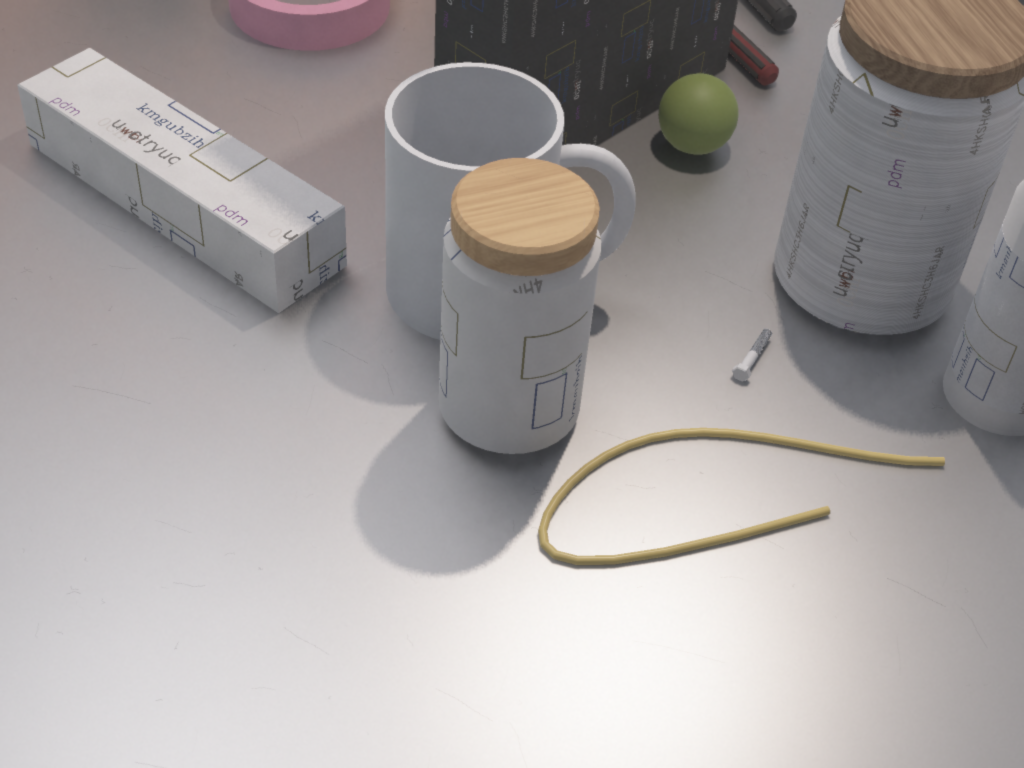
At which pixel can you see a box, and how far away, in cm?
(186, 178), 71.4 cm

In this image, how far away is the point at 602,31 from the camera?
755 mm

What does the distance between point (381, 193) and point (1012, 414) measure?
13.01 inches

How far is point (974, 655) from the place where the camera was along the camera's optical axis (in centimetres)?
59.9

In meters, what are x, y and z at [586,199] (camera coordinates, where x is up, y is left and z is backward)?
(0.073, -0.029, -0.591)

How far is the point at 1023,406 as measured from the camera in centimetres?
66.8

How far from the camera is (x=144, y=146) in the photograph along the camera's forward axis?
729 millimetres

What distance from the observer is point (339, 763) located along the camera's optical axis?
550mm

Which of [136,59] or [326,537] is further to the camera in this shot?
[136,59]

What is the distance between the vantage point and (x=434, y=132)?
2.303ft

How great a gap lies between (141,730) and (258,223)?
247 millimetres

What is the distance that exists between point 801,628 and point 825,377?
14.5cm

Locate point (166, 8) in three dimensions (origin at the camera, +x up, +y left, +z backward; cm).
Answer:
(22.1, 20.4, -88.1)

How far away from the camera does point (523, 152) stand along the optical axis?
2.313 feet

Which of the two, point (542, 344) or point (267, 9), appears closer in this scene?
point (542, 344)

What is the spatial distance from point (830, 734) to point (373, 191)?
0.367 metres

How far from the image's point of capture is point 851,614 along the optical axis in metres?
0.609
